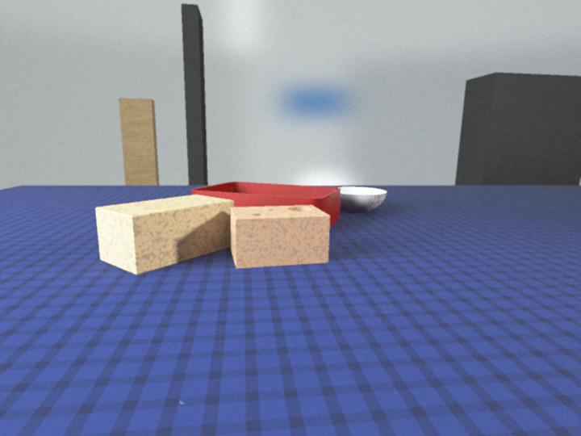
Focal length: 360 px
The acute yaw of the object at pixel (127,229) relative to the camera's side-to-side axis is 53°.
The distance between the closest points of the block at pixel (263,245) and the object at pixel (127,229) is 0.7 centimetres.
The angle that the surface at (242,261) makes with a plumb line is 0°.
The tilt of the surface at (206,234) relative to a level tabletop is 90°.
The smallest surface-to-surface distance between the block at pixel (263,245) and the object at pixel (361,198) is 15.6 centimetres.
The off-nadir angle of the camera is 78°.
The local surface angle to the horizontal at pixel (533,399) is 0°.
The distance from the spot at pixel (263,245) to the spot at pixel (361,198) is 23.1 centimetres.
